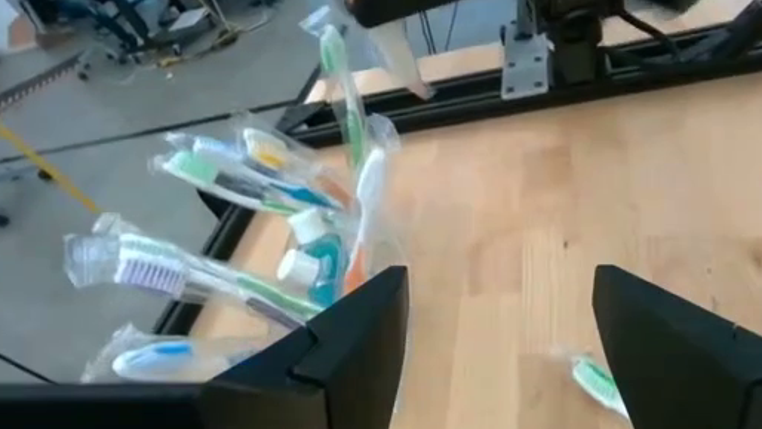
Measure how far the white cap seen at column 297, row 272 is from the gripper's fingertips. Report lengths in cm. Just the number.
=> 23.7
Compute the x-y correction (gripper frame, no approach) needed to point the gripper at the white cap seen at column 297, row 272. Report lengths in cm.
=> left by 11.4 / down by 9.8
